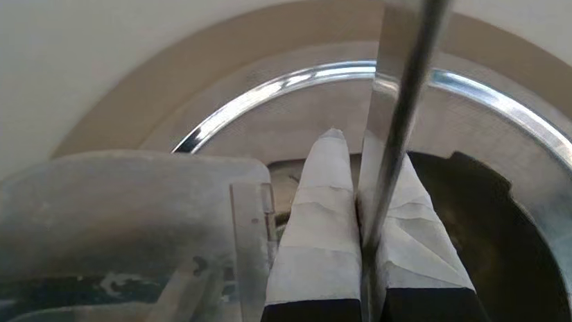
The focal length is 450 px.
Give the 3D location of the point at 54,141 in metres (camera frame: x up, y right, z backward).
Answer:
(0.008, -0.103, -0.208)

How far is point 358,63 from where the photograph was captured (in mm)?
220

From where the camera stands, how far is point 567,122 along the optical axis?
0.211 m

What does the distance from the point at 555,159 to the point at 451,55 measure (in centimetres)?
7.2

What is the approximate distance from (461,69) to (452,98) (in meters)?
0.017

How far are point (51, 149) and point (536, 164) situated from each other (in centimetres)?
22.3

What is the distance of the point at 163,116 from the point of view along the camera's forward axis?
21.0cm

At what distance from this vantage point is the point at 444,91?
21.9cm

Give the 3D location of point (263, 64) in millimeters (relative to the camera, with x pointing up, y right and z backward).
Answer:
(47, -11, -220)

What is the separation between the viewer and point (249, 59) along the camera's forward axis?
0.727 ft

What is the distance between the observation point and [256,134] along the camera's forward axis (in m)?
0.210

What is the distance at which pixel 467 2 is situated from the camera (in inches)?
9.71

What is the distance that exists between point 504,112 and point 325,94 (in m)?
0.088

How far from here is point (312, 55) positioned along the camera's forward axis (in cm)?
22.2
